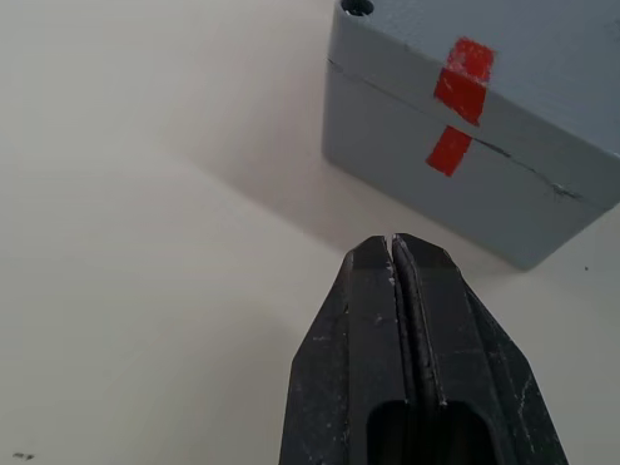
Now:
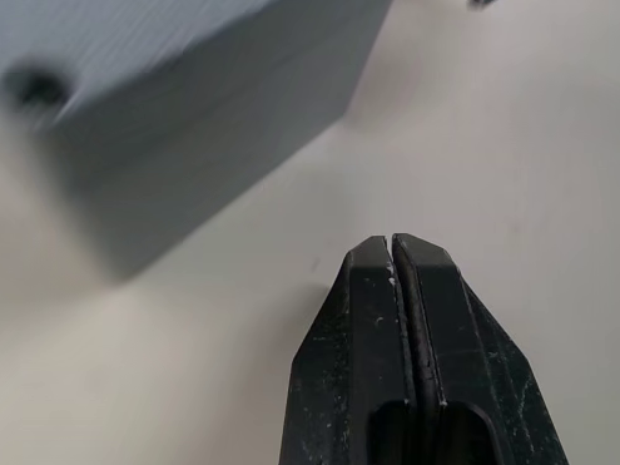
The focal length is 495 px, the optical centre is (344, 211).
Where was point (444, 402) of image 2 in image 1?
on the gripper
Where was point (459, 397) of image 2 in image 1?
on the gripper
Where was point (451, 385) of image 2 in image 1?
on the gripper
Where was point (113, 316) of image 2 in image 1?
hidden
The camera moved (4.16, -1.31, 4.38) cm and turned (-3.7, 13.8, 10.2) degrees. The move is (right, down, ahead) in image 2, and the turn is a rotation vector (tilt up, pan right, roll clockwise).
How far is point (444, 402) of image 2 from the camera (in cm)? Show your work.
Match in image 1: it moves with the camera, so can't triangulate
Depth ~ 5.7 cm
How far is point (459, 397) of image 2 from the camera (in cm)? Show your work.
Match in image 1: it moves with the camera, so can't triangulate
Depth ~ 5.7 cm
